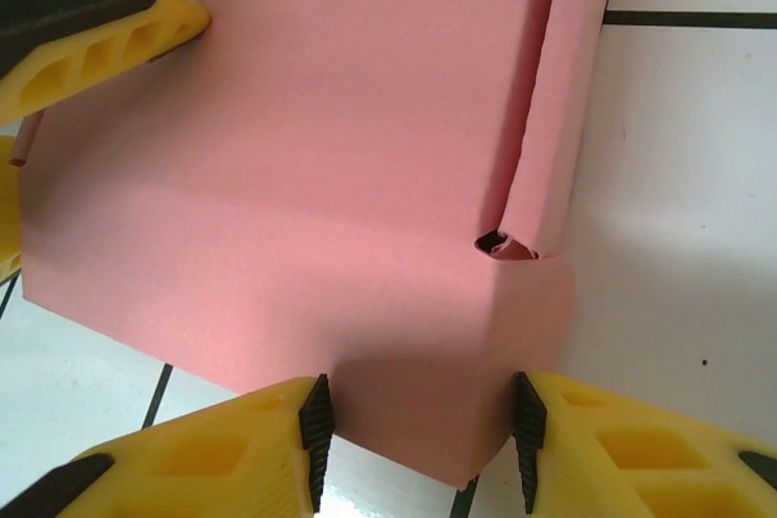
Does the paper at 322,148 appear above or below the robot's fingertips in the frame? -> In the frame, the paper at 322,148 is above the robot's fingertips.
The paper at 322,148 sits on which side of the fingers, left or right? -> From what I can see, left.
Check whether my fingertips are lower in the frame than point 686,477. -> No.
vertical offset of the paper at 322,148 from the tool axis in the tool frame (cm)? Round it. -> Shift 4 cm up.
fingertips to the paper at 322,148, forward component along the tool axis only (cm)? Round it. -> Looks like 3 cm.
